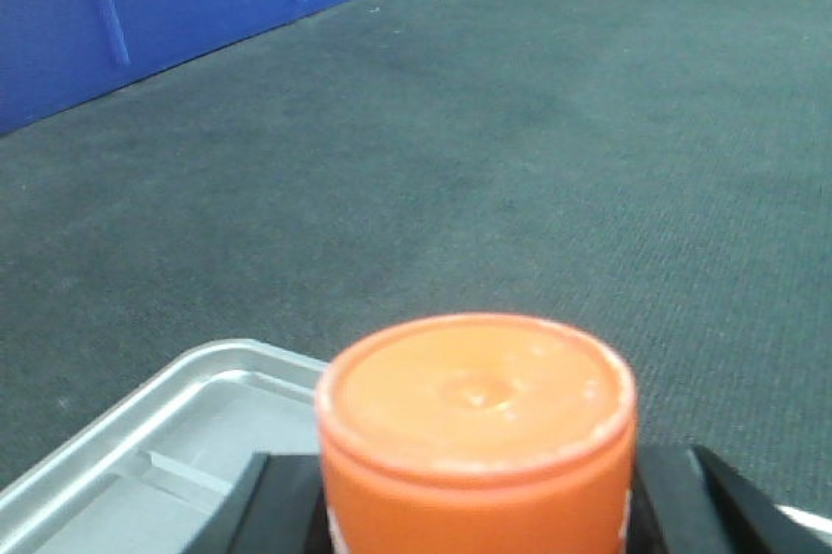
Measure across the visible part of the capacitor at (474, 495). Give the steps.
Actual span ≈ 3.5 cm
Opposite edges: (326, 495), (629, 495)
Span in pixels = 629 − 326 = 303 px
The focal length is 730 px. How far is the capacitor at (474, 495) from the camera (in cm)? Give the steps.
Depth = focal length × actual span ÷ span in pixels = 730 × 3.5 ÷ 303 = 8.4 cm
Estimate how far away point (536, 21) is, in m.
0.600
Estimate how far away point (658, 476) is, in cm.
9.5
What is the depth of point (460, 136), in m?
0.394
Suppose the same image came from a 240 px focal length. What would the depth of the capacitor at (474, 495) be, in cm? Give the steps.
Depth = focal length × actual span ÷ span in pixels = 240 × 3.5 ÷ 303 = 2.8 cm
